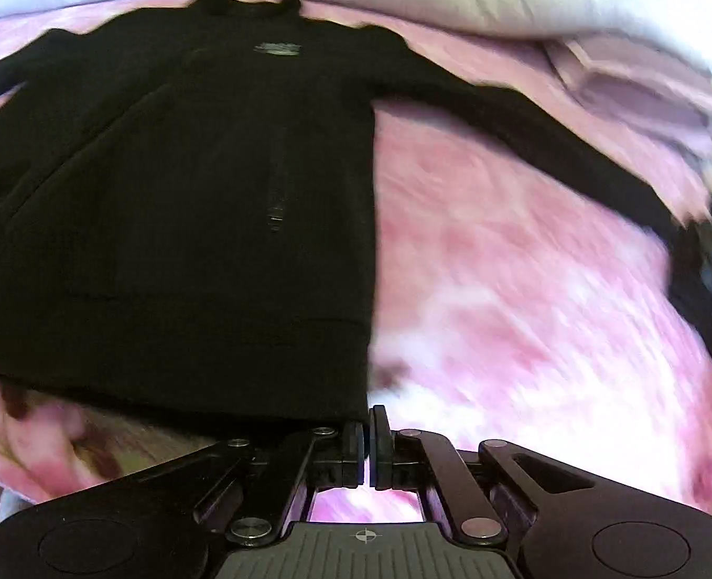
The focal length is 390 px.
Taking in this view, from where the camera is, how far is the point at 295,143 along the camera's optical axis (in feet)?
1.043

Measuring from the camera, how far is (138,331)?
202mm

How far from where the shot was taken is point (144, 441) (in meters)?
0.176

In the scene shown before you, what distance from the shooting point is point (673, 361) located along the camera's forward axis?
0.967 ft

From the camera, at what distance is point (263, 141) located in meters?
0.312

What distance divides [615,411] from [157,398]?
32.0cm

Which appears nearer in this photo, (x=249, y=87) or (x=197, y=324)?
(x=197, y=324)

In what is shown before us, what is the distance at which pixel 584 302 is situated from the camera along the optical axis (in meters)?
0.305

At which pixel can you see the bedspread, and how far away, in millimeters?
(524, 299), 290 millimeters

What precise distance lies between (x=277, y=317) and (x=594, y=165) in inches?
17.37

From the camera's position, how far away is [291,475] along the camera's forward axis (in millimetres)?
74

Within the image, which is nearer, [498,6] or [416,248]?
[416,248]

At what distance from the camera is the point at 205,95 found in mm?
344

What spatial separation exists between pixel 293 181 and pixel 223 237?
0.247ft

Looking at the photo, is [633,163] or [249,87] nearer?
[249,87]

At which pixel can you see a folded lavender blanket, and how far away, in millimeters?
[644,88], 527 millimeters

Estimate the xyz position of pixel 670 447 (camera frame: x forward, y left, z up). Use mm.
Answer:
(239, -275, -132)

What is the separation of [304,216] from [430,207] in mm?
115

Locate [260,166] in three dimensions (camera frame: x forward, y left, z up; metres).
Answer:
(0.292, 0.075, 0.097)
